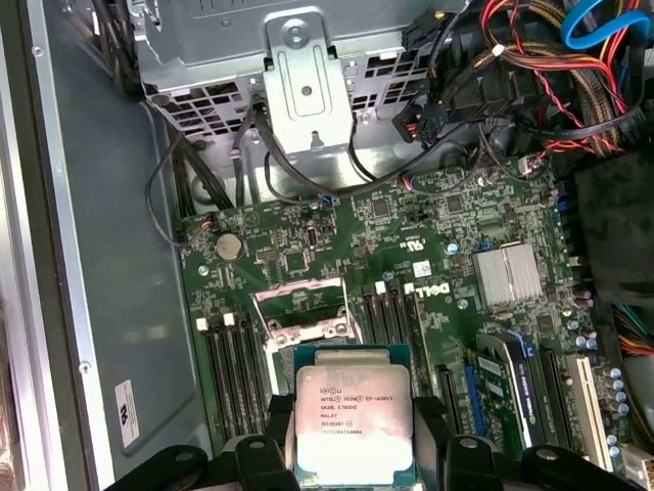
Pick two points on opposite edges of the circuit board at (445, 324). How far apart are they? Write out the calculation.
Actual size ≈ 30.4 cm
Edges: (198, 364), (583, 302)
Size in the image = √((583 − 198)² + (364 − 302)²) = 390 px
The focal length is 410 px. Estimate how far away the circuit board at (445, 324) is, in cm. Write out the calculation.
Depth = focal length × actual size ÷ size in the image = 410 × 30.4 ÷ 390 = 32.0 cm
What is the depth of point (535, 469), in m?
0.10
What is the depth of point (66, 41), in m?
0.20
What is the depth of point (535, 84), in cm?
25.0
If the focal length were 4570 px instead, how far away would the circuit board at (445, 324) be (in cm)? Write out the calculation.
Depth = focal length × actual size ÷ size in the image = 4570 × 30.4 ÷ 390 = 356.2 cm
